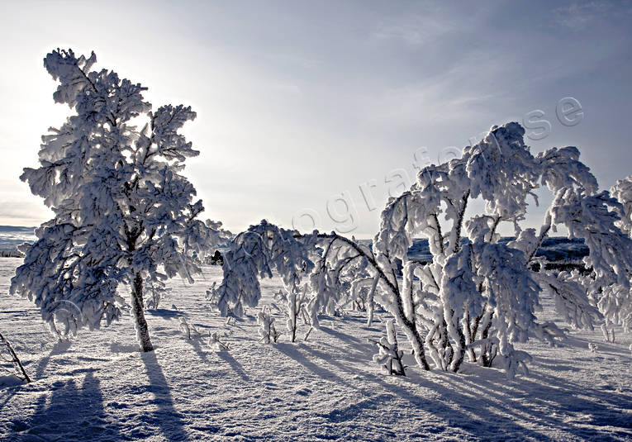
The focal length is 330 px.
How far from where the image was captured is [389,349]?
5.38m

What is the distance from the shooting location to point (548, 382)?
16.5 ft

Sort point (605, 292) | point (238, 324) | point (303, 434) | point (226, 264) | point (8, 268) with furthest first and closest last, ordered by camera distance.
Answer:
point (8, 268) → point (238, 324) → point (605, 292) → point (226, 264) → point (303, 434)

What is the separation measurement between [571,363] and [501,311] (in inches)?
155

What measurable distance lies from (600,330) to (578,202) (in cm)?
1053

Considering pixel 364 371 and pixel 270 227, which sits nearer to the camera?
pixel 270 227

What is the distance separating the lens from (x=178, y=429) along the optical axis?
3596mm

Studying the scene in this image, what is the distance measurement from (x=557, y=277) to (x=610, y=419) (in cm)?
206

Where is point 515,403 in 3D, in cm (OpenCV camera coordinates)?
(250, 229, 418)

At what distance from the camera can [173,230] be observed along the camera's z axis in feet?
20.3

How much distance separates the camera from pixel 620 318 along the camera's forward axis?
831 centimetres

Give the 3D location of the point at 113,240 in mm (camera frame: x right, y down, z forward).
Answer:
(-3888, 381, 6418)

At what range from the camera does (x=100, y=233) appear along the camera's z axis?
20.6ft

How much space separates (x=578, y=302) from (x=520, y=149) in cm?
246

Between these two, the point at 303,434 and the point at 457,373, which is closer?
the point at 303,434

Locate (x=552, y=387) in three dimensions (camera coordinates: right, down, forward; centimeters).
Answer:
(337, 238, 477)

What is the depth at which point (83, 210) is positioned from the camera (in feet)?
20.2

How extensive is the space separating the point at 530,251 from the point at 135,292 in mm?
7614

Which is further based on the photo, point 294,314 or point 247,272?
point 294,314

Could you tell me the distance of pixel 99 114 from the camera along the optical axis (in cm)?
664

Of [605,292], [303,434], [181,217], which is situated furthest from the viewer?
[605,292]

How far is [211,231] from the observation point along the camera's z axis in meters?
6.73

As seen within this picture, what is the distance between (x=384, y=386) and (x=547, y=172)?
4.07 m
